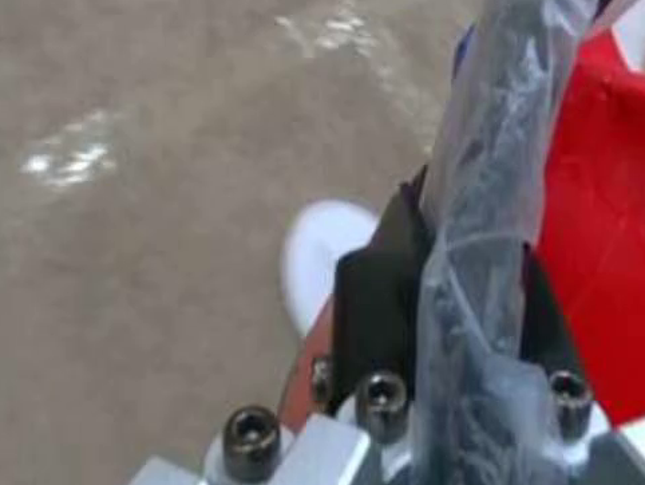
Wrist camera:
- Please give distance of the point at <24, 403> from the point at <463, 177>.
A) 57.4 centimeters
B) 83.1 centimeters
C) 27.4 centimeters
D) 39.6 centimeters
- D)
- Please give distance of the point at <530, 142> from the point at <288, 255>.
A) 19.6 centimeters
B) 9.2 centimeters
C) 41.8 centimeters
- C)
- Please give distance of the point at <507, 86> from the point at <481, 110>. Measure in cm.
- 0.5 centimeters
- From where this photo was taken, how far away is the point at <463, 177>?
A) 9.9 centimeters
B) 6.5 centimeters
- A)
